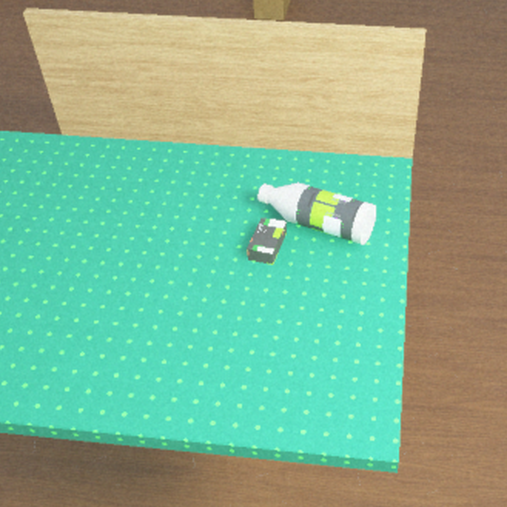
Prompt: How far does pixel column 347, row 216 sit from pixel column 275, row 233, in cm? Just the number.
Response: 12

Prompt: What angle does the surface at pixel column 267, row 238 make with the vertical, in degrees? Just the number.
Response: 89

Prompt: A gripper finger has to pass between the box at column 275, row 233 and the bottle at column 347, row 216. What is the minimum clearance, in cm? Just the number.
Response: 1

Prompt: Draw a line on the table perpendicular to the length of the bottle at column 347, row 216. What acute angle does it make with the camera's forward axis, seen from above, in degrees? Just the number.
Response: 28

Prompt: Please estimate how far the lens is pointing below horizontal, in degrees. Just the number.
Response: 45

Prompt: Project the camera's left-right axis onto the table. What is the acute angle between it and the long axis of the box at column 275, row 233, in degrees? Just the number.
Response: 72

